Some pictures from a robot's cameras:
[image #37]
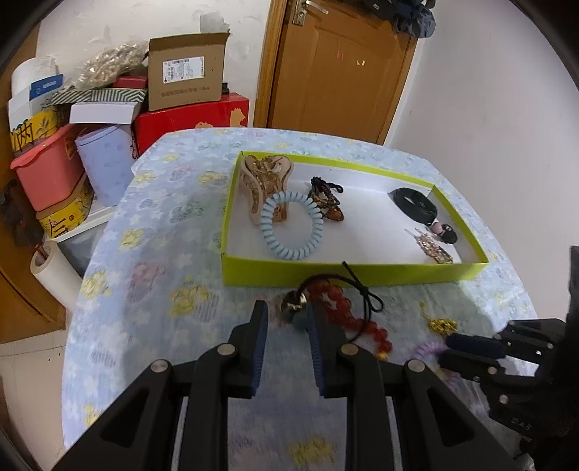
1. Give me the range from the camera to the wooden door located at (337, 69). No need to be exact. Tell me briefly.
0.76 metres from the camera.
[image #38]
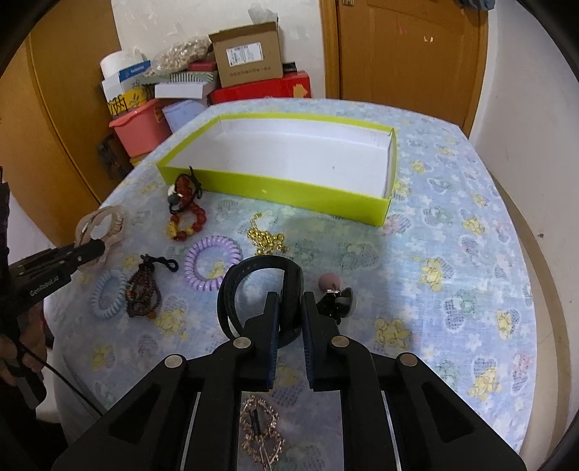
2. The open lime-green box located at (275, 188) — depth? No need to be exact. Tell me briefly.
Close to 0.20 metres.
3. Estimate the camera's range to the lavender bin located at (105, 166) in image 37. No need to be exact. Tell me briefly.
Depth: 0.45 metres.
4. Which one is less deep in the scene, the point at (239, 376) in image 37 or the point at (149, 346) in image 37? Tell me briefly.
The point at (239, 376) in image 37 is nearer the lens.
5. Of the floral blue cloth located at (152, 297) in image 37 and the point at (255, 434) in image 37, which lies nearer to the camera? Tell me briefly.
The nearer one is the point at (255, 434) in image 37.
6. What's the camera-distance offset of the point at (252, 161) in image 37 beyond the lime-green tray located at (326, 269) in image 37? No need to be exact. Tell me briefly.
Estimated 0.04 metres.
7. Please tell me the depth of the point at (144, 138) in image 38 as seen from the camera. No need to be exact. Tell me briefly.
It's roughly 0.71 metres from the lens.
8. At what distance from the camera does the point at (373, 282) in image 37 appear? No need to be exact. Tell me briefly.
Depth: 0.17 metres.
